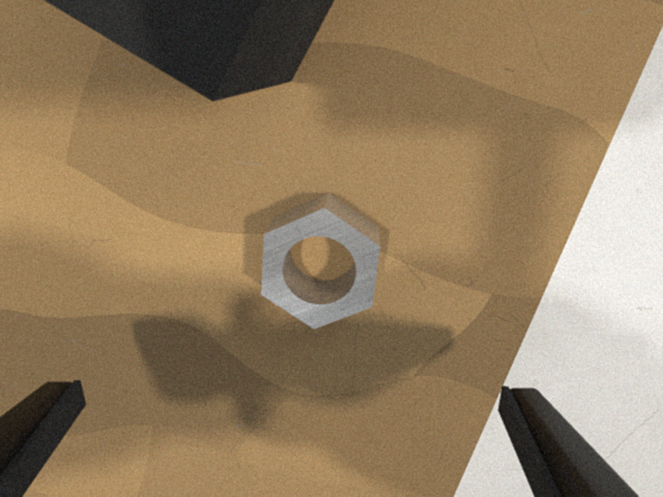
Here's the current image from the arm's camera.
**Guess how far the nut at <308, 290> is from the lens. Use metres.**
The nut at <308, 290> sits about 0.120 metres away.

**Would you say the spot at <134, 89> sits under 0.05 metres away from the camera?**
Nope

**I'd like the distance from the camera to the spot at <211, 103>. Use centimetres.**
Close to 11.3 centimetres.

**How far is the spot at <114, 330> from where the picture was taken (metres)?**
It's 0.136 metres away.

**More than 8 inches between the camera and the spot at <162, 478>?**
Nope

